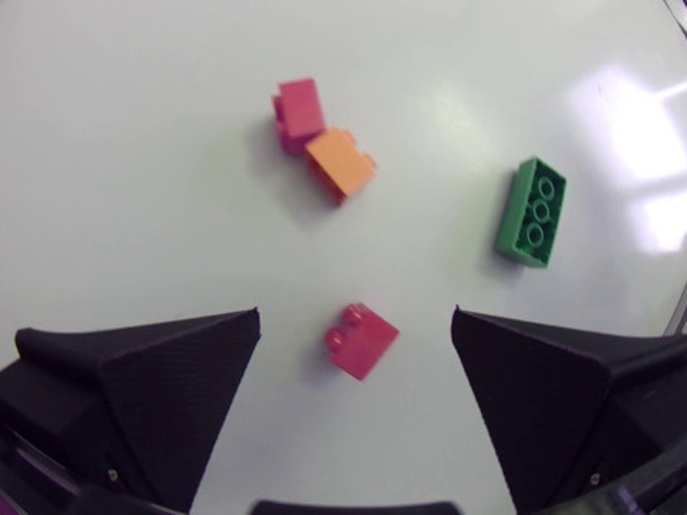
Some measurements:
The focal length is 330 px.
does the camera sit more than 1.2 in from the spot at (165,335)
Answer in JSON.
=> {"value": true}
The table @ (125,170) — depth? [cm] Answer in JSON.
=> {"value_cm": 16.6}
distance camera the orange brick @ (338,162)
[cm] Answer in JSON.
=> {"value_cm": 14.9}
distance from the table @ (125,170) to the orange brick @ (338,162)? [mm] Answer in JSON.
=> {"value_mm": 137}
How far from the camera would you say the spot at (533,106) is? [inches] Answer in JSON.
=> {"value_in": 7.7}
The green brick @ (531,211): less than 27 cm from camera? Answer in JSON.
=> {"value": true}
